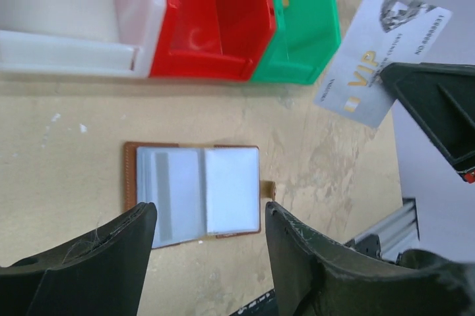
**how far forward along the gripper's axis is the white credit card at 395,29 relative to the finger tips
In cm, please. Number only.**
10.5

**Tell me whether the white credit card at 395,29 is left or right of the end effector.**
right

